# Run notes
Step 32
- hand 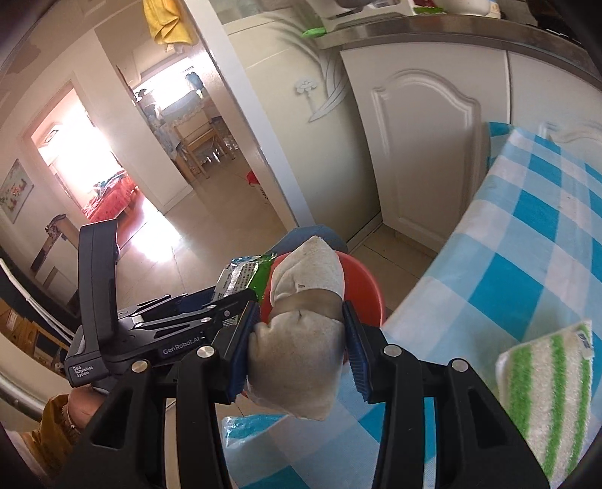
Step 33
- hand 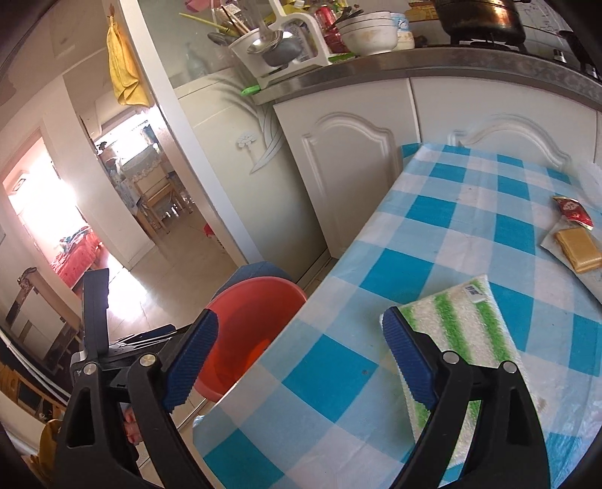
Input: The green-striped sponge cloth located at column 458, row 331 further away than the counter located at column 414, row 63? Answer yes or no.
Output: no
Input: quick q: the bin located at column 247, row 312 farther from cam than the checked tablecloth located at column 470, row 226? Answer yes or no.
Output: yes
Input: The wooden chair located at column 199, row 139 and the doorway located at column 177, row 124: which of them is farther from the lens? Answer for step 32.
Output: the wooden chair
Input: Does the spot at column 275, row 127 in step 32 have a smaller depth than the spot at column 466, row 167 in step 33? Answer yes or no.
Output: no
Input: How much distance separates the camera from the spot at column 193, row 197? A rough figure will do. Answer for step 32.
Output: around 2.1 m
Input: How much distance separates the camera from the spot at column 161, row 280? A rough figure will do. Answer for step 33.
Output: around 1.6 m
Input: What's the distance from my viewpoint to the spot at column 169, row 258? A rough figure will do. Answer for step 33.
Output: around 1.8 m
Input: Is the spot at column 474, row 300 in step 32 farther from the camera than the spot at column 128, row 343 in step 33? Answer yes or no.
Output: no
